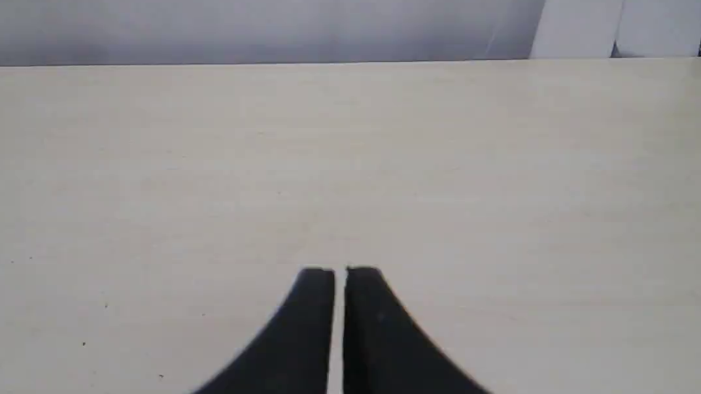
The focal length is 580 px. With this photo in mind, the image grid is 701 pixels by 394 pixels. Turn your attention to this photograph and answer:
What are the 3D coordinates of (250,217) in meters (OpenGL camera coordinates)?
(-0.074, -0.015, -0.432)

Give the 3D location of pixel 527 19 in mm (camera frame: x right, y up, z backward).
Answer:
(212, 214, -709)

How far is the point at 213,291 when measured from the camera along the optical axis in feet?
1.205

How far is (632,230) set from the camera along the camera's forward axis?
43.5cm

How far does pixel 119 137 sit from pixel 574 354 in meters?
0.406

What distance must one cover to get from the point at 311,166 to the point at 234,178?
0.065 meters

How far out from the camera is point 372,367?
7.9cm

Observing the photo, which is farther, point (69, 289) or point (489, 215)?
point (489, 215)

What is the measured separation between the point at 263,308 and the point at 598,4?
563mm

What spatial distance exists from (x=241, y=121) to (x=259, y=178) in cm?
10.2

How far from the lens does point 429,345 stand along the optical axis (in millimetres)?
87

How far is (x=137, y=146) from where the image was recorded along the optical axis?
50.9cm

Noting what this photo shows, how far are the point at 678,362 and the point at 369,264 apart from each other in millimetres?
185

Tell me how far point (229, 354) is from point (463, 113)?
35.4 centimetres

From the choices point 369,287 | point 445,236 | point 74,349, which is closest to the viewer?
point 369,287

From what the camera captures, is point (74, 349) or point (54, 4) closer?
point (74, 349)

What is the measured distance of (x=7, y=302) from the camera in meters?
0.353

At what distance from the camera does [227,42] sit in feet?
2.244

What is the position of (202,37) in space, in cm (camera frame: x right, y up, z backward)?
(-17.4, 18.7, -67.7)

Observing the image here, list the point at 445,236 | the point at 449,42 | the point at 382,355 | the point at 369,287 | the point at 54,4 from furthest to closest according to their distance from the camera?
1. the point at 449,42
2. the point at 54,4
3. the point at 445,236
4. the point at 369,287
5. the point at 382,355

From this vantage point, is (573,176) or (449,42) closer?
(573,176)

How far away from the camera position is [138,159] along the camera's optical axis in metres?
0.491

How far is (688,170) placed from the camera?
19.94 inches
